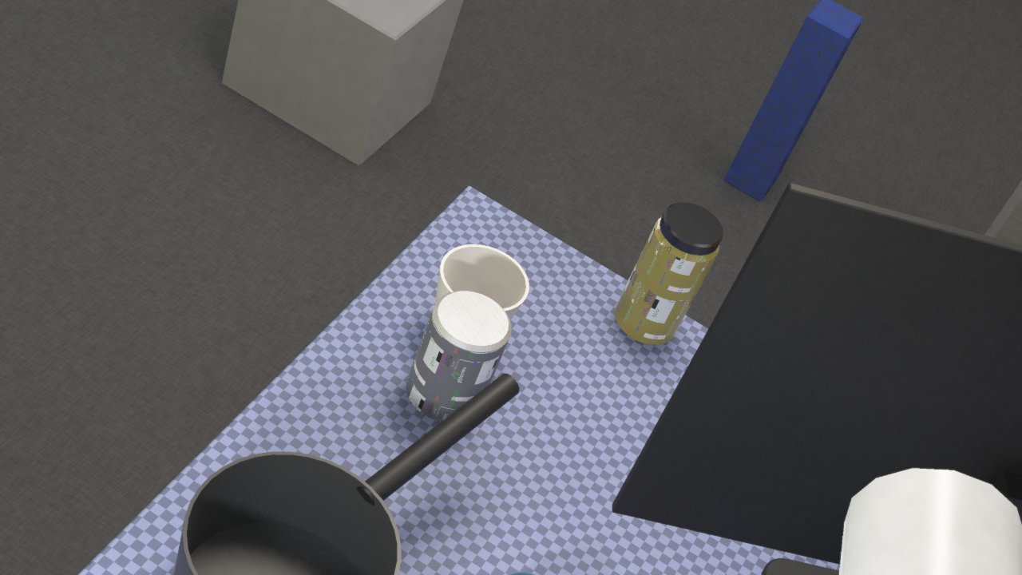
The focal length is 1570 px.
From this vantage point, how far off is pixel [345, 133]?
2.76 m or so.
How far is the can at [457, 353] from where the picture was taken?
The camera is 1.40 m from the can at [457, 353].
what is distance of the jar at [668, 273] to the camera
1.54 m or so.
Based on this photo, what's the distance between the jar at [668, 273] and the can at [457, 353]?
It's about 0.26 m.
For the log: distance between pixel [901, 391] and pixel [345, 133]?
Estimated: 1.73 m.
